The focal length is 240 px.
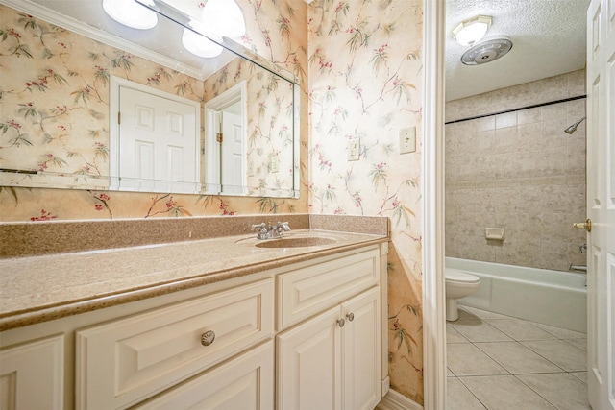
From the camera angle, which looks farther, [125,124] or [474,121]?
[474,121]

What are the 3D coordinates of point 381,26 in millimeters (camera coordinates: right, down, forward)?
(374, -898, 1223)

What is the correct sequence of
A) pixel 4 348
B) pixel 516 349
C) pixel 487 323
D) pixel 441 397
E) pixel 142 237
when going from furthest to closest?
pixel 487 323, pixel 516 349, pixel 441 397, pixel 142 237, pixel 4 348

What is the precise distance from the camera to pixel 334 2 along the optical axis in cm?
143

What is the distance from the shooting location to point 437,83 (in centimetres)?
105

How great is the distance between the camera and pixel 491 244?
8.75 ft

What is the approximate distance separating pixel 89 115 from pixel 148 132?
0.17 m

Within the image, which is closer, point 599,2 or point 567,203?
point 599,2

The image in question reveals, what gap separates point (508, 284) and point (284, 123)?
242 cm

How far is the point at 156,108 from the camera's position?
95 cm

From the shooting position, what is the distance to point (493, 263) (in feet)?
8.54

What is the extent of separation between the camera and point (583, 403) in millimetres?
1208

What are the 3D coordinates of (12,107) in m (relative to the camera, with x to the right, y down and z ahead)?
(-0.83, -0.28, 0.69)

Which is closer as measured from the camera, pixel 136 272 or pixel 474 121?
pixel 136 272

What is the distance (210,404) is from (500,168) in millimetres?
3243

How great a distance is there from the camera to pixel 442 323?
105 centimetres

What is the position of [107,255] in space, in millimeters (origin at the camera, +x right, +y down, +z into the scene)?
(-582, 148, 707)

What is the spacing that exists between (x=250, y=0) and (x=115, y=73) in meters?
0.81

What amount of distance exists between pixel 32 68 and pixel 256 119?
0.81 metres

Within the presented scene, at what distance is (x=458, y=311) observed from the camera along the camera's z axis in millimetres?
2275

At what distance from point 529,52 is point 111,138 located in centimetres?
293

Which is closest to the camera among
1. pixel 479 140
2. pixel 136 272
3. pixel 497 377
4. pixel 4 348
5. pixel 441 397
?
pixel 4 348

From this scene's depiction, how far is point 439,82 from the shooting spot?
1050mm
